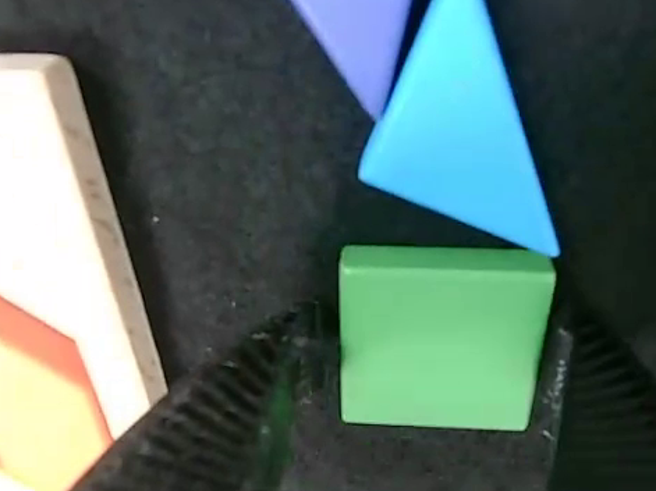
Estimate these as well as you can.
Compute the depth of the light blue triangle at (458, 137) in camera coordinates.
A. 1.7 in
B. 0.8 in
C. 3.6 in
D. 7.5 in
C
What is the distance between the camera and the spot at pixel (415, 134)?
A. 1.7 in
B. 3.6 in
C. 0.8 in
B
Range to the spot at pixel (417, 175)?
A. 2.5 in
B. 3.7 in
B
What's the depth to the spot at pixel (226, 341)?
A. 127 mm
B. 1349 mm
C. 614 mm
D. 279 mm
A
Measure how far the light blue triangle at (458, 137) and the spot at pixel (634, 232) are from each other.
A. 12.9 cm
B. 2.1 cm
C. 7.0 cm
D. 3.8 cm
D
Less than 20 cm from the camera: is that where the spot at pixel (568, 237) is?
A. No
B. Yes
B
